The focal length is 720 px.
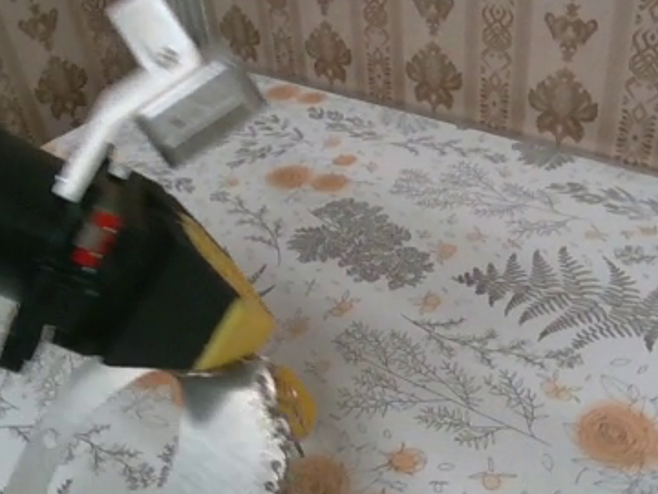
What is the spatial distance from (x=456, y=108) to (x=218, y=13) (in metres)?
0.35

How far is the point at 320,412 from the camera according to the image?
16.87 inches

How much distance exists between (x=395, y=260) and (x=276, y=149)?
21.4 cm

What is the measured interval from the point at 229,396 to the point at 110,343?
0.06 m

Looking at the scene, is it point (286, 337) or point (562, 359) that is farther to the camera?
point (286, 337)

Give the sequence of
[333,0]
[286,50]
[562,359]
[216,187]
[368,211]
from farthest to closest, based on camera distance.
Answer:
[286,50]
[333,0]
[216,187]
[368,211]
[562,359]

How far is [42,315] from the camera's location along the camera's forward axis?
0.24 meters

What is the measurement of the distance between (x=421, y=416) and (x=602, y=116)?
364 mm

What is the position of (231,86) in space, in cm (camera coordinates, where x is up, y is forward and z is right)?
(5.5, 25.0, -3.4)

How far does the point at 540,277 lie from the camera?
1.658 feet

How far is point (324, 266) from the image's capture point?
543mm

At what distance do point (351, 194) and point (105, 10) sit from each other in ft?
1.42

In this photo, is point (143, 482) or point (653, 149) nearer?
point (143, 482)

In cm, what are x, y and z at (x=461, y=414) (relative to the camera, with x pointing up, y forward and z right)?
(-9.8, 41.5, 7.8)

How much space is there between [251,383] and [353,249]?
258 millimetres

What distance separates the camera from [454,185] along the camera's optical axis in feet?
2.00

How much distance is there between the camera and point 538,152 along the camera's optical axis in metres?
0.64

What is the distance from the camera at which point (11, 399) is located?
0.47m

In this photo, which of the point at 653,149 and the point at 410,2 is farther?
the point at 410,2

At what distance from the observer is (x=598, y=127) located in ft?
2.12

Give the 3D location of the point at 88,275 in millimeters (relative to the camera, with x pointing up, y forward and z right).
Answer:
(-10, 244, -81)

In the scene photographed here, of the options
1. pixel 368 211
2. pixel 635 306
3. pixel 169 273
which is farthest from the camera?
pixel 368 211

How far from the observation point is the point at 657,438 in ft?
1.27
